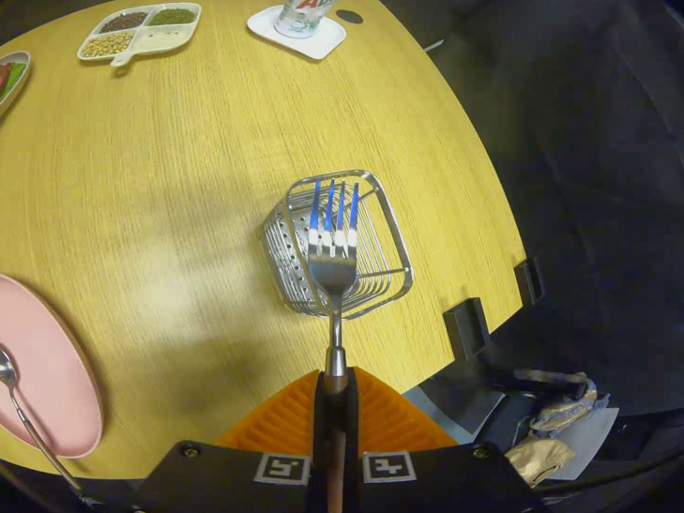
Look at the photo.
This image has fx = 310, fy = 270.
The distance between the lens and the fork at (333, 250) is 15 centimeters.
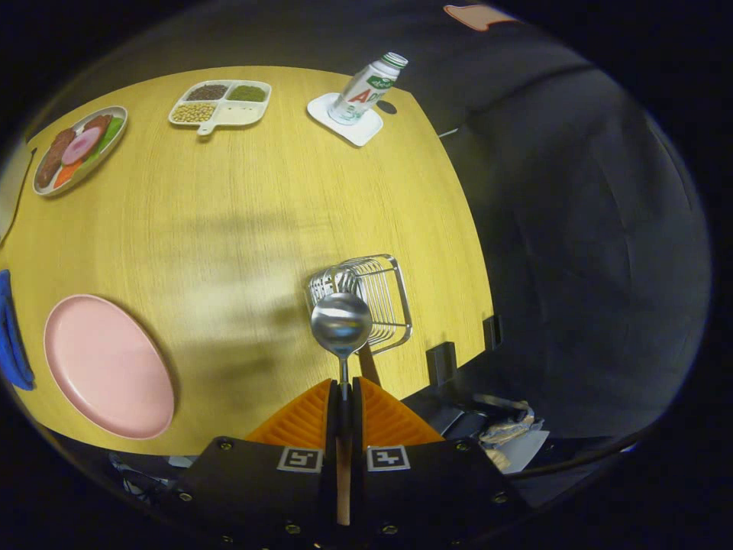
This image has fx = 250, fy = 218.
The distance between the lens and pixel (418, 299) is 41 centimeters.
